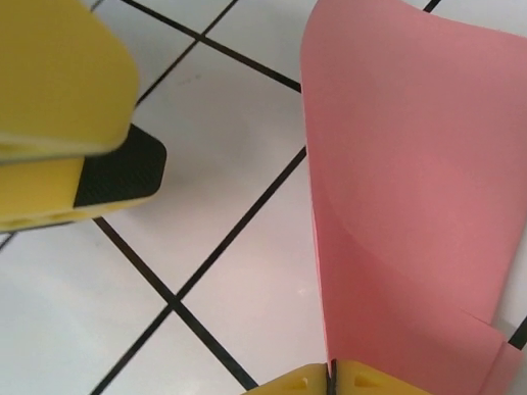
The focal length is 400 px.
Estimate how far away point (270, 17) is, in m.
0.199
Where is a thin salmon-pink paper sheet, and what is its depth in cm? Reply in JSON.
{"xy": [433, 111], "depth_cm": 14.8}
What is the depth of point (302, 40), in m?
0.183
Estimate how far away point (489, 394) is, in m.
0.110
